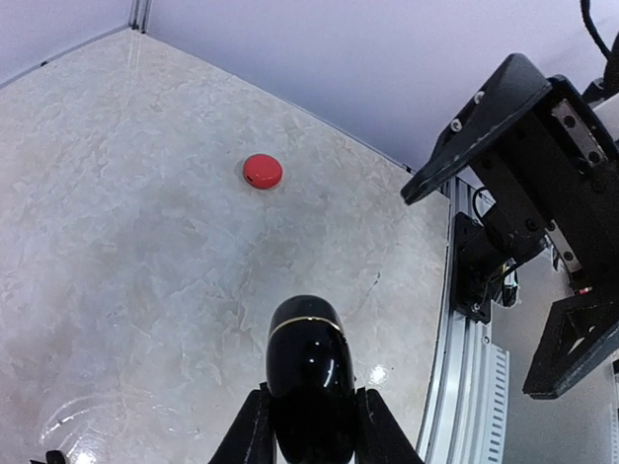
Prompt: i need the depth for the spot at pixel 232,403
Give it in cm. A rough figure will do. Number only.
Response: 26

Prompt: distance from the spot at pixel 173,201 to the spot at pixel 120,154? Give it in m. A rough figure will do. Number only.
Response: 0.10

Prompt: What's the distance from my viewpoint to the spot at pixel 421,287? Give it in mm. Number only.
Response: 424

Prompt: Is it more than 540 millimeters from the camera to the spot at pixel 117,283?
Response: no

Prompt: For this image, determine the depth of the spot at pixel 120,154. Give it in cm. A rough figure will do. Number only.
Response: 37

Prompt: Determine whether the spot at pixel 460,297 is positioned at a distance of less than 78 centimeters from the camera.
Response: yes

